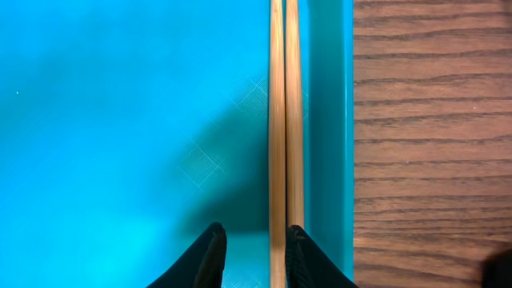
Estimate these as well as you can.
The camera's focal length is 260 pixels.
Going by the picture from the wrist, should the gripper shift up or shift down to point at the teal tray at (x=120, y=120)? Answer: Up
Along the direction of approach, how far does the teal tray at (x=120, y=120) lie ahead of the tips? Answer: Roughly 3.8 centimeters
Is the teal tray at (x=120, y=120) on the left or right of the gripper as seen in the photo? Answer: Left
